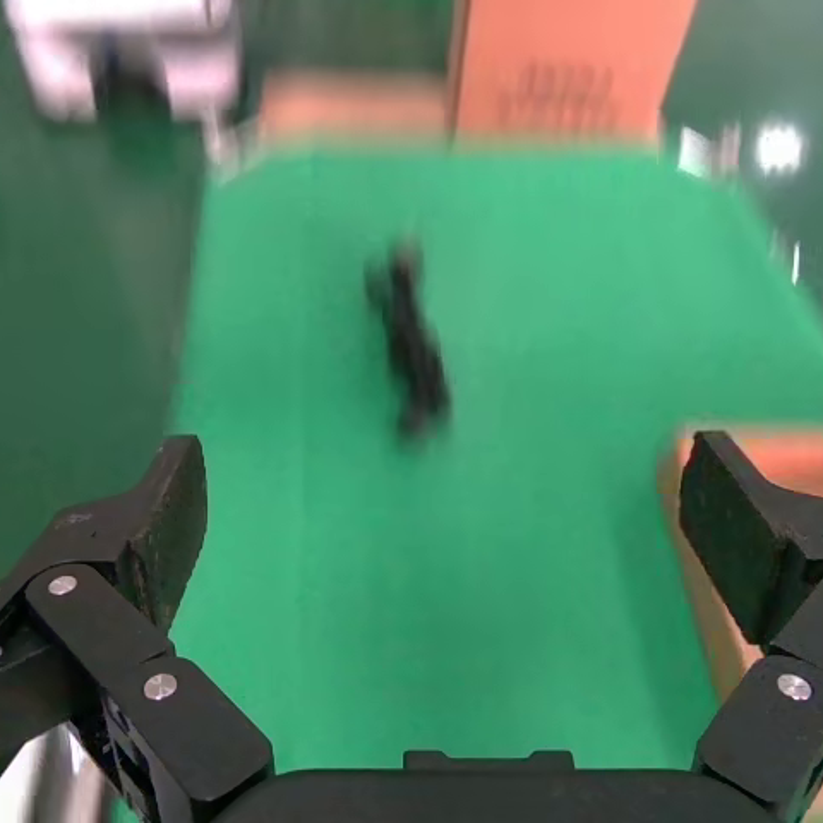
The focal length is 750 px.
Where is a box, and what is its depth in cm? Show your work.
Position in the image: (559, 60)
Endpoints: (451, 72), (671, 72)
Apparent size = 671 - 451 = 220 px
Real size ≈ 35.4 cm
Distance = focal length · real size / apparent size = 750 · 35.4 / 220 = 120.7 cm
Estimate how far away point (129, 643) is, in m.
0.088
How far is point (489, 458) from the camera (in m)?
0.586
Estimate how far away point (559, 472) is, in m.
0.582
